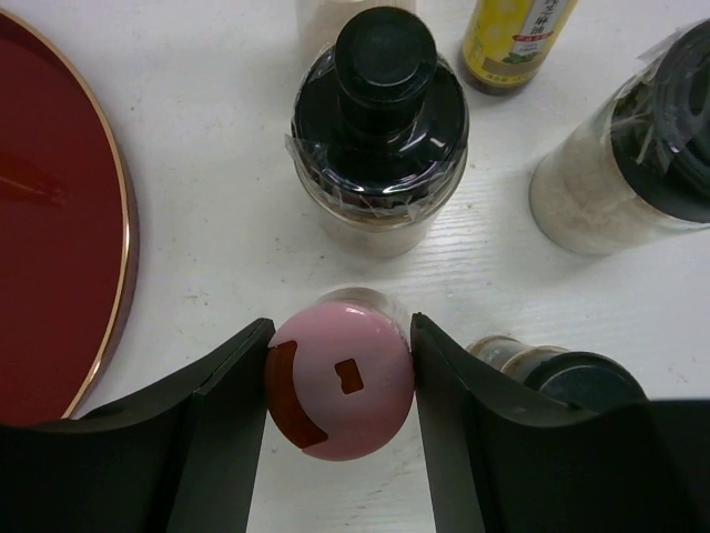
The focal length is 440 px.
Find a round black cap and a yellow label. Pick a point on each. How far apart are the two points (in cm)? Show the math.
Round black cap: at (385, 49), depth ~ 10.4 cm
Yellow label: at (511, 33), depth ~ 19.1 cm
Offset in the image plane ~ 8.1 cm
Depth offset = 19.1 - 10.4 = 8.7 cm
Distance = sqrt(offset in the image plane**2 + depth offset**2) = sqrt(8.1**2 + 8.7**2) = 11.9 cm
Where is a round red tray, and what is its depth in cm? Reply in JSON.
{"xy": [68, 215], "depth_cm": 24.8}
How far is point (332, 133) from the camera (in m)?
0.131
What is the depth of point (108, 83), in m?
0.259
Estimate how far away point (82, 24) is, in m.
0.263
